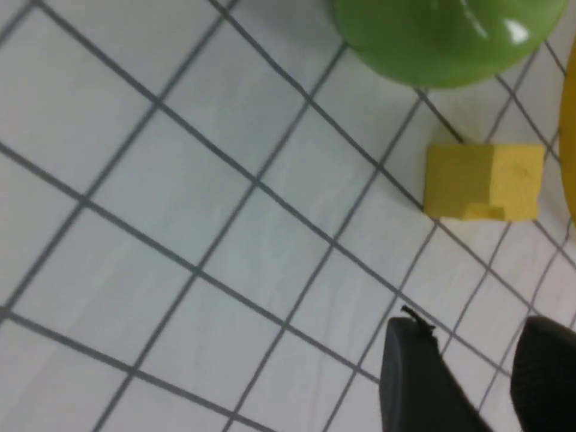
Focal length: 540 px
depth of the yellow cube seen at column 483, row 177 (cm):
22.3
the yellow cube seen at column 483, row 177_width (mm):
31
